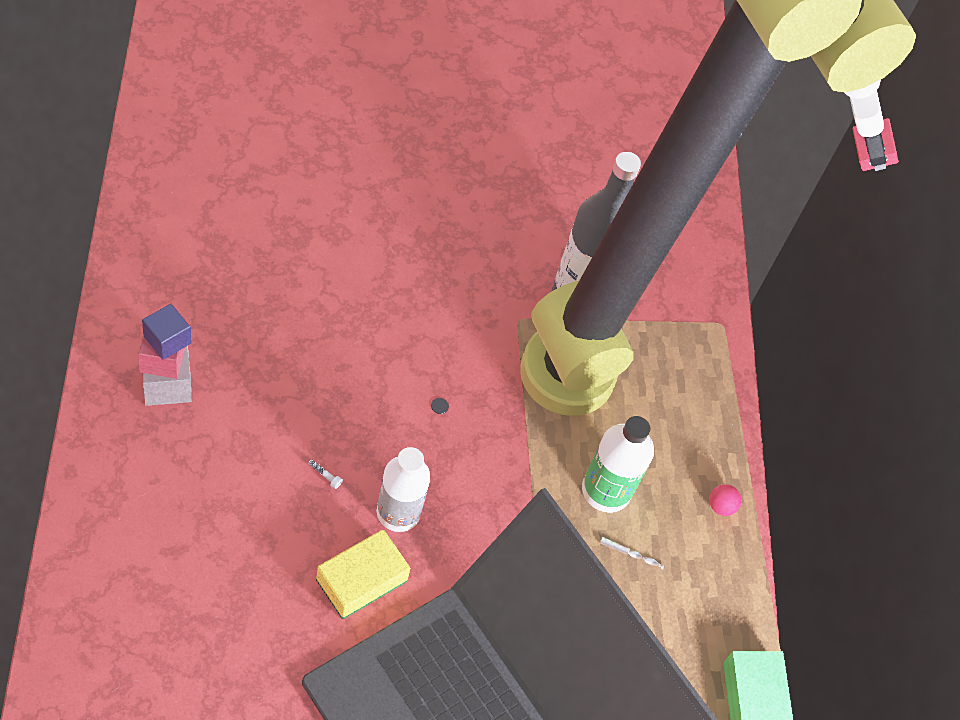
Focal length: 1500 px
the sponge near (362, 574) ↔ the bottle near (618, 465) distance: 0.33 meters.
Euclidean distance the spot at (501, 656) to the bolt near (326, 474): 0.31 meters.
the bottle near (618, 465) z-depth: 1.78 meters.
